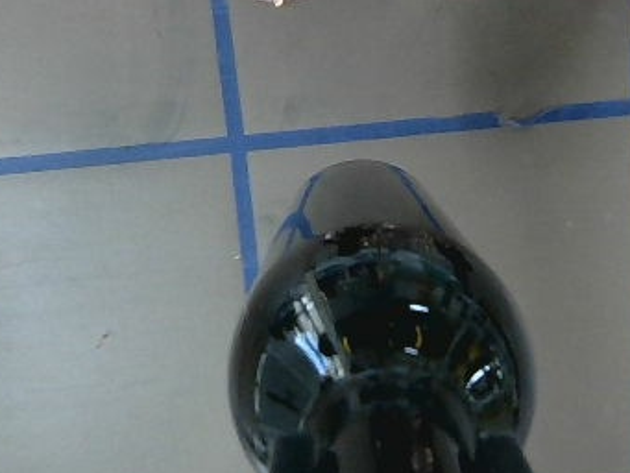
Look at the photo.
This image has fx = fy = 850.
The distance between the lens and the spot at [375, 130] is 49.5 cm.
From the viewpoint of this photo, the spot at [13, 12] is 48.2 cm away.
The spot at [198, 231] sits 51.2 cm from the camera.
